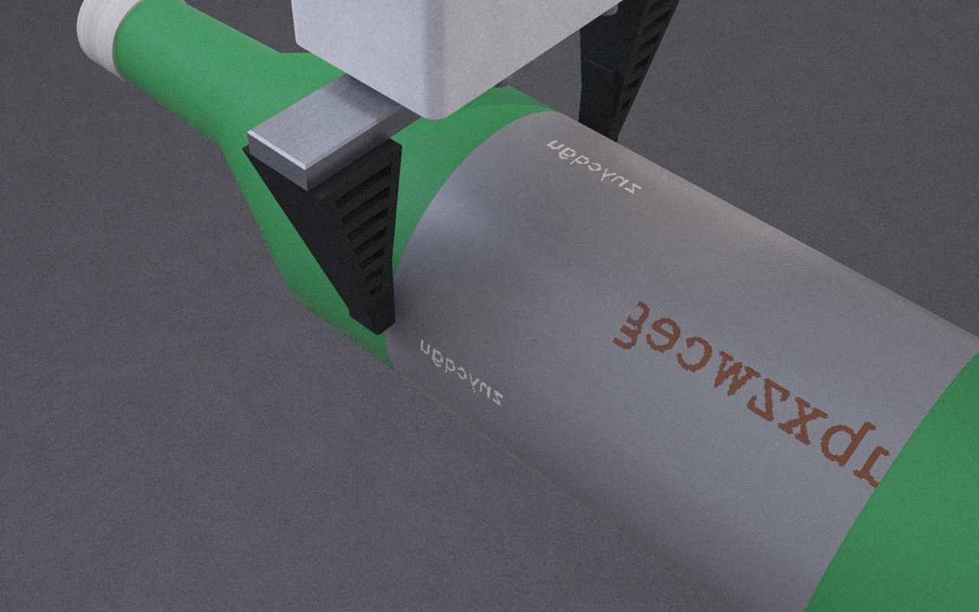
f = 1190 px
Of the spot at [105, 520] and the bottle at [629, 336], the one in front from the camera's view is the bottle at [629, 336].
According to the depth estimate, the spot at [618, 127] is 303 mm from the camera.
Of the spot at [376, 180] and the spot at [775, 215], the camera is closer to the spot at [376, 180].
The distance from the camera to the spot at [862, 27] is 2412 mm.
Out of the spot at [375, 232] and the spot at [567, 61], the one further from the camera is the spot at [567, 61].
